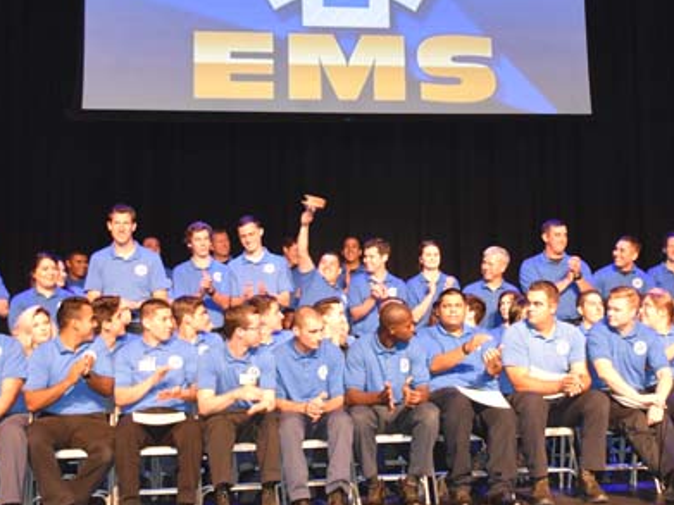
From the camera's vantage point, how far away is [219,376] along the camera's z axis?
5678 mm

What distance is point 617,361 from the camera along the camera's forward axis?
6075 millimetres

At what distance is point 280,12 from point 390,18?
0.78m

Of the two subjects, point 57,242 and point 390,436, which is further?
point 57,242

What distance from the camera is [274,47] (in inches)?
321

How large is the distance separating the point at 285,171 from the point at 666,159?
3.05m

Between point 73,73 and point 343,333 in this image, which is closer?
point 343,333

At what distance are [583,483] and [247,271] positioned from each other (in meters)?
2.71

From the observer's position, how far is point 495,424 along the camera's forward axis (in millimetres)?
5583

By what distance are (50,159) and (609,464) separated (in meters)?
4.45

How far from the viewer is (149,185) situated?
8443 millimetres

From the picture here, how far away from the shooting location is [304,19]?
818 centimetres

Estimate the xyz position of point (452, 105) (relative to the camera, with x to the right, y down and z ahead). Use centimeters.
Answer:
(83, -105, 828)

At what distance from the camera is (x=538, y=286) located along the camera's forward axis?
5783 mm

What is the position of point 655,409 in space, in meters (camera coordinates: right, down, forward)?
(1.57, 0.77, 5.66)

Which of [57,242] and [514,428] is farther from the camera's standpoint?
[57,242]

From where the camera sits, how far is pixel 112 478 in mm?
5499

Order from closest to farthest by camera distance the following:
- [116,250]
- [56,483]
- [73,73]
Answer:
1. [56,483]
2. [116,250]
3. [73,73]

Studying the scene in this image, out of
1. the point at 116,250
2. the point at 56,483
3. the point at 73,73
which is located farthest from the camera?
the point at 73,73

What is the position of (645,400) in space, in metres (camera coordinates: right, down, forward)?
(1.52, 0.73, 5.69)

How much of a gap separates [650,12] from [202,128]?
3.65 metres

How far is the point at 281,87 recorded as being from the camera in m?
8.10

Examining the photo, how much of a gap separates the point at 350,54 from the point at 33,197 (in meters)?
2.44
